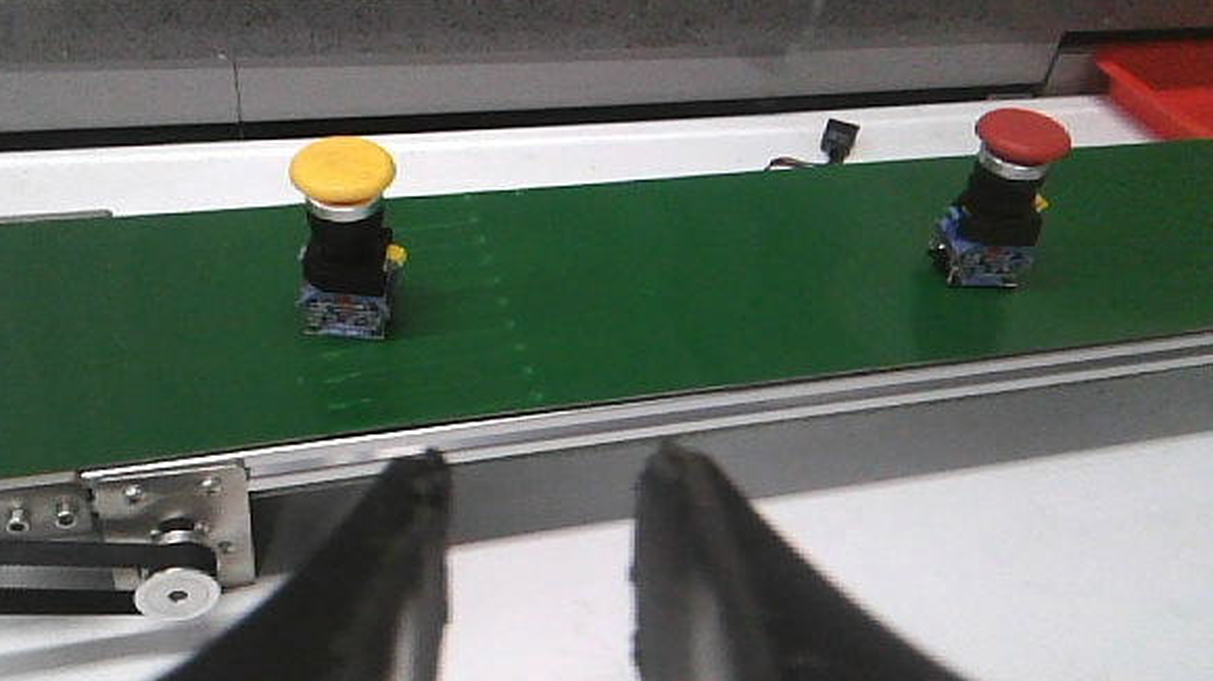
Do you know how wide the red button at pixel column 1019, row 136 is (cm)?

Close to 3.7 centimeters.

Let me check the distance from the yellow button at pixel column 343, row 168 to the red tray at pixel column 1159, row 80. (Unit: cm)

The distance is about 69.3 centimeters.

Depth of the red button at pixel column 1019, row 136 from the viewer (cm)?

Depth: 43.2 centimeters.

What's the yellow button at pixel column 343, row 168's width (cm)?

About 3.7 centimeters.

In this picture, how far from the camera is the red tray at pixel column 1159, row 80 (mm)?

I'd estimate 790 millimeters.

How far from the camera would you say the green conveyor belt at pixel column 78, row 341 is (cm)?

Depth: 39.4 centimeters.

